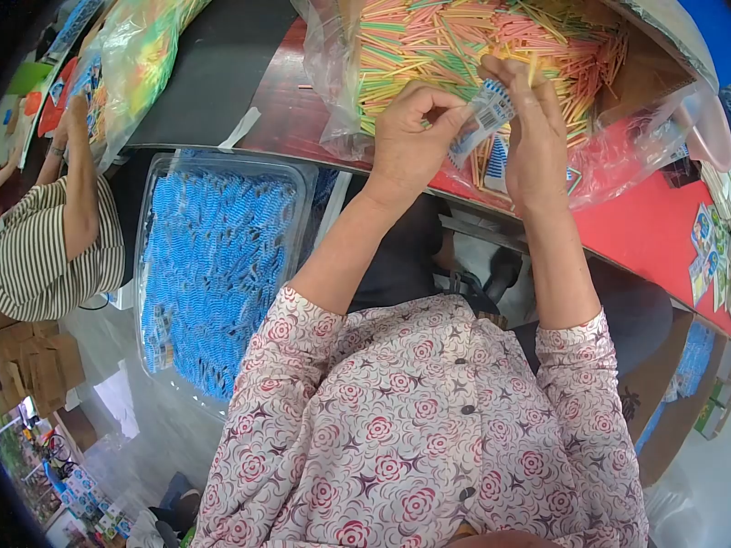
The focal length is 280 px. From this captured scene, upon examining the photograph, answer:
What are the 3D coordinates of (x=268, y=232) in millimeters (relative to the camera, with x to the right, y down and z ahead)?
(-139, -59, 385)

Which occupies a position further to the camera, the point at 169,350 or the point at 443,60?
the point at 169,350

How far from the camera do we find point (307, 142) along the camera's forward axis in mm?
334

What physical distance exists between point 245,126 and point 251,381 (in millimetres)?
334

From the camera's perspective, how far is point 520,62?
0.160m

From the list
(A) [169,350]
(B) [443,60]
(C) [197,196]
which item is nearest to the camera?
(B) [443,60]

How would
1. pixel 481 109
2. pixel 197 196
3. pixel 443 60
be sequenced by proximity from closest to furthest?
pixel 481 109 → pixel 443 60 → pixel 197 196

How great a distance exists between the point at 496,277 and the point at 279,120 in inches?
32.98

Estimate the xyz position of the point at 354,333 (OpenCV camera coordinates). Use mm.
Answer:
(-17, 89, 415)

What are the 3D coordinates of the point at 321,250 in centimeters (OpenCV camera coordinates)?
(-4.3, -2.2, 27.0)

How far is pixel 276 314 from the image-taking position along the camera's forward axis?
27.8 cm

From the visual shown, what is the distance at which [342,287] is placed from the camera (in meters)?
0.278

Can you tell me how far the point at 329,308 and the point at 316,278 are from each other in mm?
33

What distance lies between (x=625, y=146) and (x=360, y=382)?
45.7cm

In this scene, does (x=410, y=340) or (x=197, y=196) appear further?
(x=197, y=196)

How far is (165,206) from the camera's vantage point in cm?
40.0

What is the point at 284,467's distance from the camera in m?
0.162

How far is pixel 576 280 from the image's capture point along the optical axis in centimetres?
20.9

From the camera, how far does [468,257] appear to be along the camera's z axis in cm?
95.1

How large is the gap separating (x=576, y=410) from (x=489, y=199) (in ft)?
0.860

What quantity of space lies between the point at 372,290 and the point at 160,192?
1.393 ft

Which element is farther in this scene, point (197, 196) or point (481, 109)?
point (197, 196)

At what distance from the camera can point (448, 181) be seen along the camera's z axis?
316 mm
